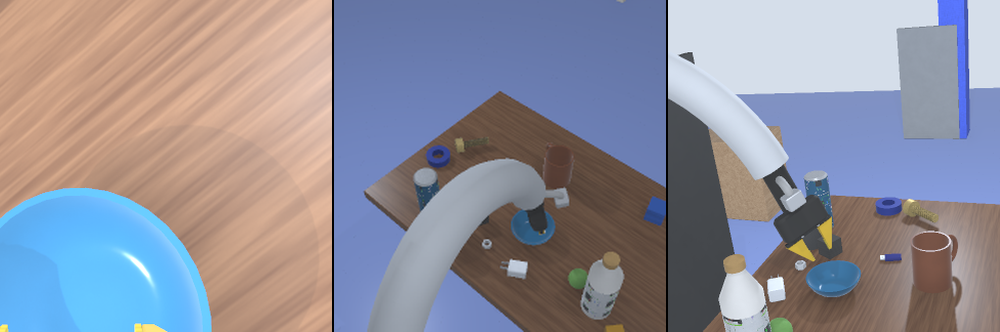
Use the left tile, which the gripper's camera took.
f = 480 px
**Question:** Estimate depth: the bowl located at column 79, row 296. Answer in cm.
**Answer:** ~20.2 cm

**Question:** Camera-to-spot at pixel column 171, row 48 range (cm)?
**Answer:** ~21.6 cm

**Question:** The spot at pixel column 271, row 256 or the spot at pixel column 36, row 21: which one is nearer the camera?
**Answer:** the spot at pixel column 271, row 256

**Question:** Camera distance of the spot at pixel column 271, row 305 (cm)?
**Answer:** ~19.3 cm

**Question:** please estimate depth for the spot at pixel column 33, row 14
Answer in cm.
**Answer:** ~23.0 cm

